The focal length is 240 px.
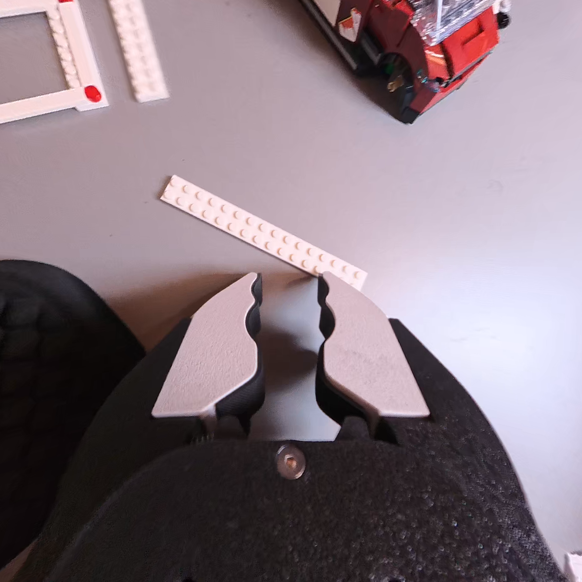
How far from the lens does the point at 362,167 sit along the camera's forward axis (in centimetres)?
15.6

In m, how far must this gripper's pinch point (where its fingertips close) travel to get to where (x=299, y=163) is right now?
0.072

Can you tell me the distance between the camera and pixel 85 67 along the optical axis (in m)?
0.137

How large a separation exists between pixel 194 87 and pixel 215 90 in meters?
0.013

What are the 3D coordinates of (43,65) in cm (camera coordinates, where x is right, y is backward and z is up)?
(-14.1, -13.9, 12.9)

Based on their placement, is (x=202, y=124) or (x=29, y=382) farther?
(x=202, y=124)

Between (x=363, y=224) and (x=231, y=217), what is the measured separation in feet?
0.270

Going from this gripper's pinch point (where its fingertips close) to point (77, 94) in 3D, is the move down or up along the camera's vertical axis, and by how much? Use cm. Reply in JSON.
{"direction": "up", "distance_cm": 10.1}

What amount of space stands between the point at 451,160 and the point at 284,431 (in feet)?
0.668

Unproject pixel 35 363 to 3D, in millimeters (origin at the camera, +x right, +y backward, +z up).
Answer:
(-123, -118, -35)

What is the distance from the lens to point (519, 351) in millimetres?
161

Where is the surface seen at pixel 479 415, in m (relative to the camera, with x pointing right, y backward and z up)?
(0.048, -0.062, -0.032)

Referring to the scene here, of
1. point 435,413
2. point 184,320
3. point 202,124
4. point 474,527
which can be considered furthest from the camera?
point 202,124

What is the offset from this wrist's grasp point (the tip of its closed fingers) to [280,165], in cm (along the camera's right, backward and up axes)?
(-0.6, -0.7, 6.9)

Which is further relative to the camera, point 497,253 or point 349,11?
point 497,253

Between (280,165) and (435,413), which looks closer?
(435,413)

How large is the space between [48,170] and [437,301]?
24.4 centimetres

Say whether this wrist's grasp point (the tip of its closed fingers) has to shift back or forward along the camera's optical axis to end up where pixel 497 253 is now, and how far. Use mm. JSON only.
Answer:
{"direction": "forward", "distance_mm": 18}

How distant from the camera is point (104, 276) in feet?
0.456

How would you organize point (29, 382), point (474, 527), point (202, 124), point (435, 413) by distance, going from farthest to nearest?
point (202, 124) > point (29, 382) > point (435, 413) > point (474, 527)

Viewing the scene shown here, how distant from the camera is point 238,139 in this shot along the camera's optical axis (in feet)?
0.490

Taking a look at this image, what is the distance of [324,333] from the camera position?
0.344 ft

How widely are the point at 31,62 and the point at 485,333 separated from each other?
0.317m

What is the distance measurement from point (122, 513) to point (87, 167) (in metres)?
0.171

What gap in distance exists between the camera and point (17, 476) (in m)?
0.114

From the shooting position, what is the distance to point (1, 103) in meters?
0.137

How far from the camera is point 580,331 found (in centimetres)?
16.6
